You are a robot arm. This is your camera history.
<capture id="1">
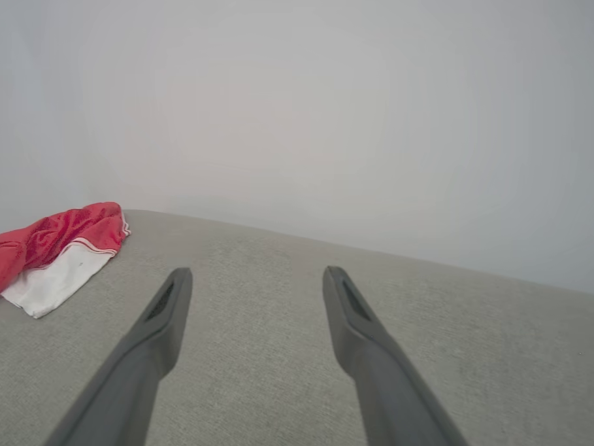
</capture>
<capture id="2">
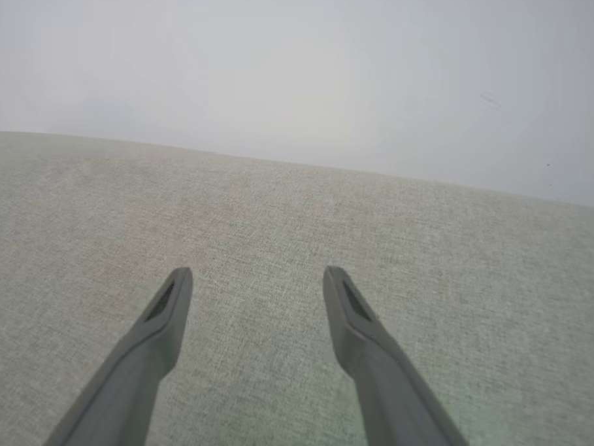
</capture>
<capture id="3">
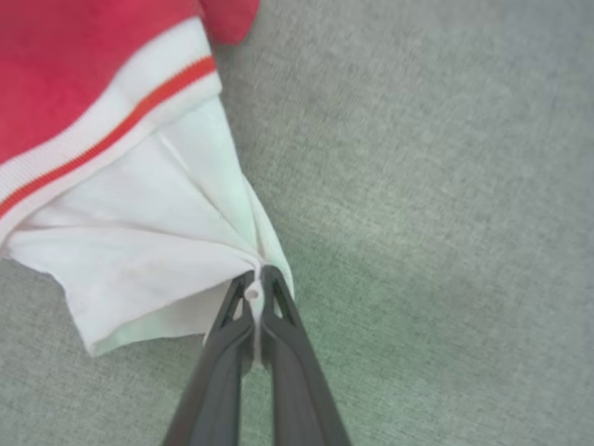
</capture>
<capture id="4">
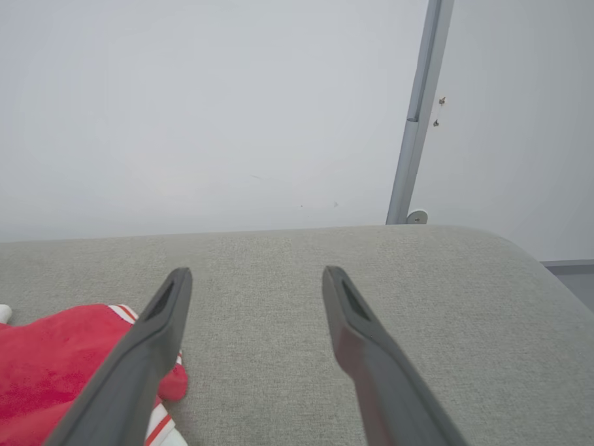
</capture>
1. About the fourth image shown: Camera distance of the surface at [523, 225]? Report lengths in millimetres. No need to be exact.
791 mm.
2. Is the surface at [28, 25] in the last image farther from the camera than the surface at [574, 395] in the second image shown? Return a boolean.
True
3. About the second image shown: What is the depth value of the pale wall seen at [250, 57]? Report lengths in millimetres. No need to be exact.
388 mm.
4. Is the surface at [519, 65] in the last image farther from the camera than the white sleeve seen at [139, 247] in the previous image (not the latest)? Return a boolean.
True
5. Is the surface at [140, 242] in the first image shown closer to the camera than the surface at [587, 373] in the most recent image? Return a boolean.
False
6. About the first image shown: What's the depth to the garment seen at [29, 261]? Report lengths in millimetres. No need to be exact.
379 mm.
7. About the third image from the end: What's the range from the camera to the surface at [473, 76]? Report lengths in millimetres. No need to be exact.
356 mm.
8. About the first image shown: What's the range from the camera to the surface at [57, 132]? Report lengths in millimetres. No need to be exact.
816 mm.
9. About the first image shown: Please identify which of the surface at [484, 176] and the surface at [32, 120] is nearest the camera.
The surface at [484, 176].
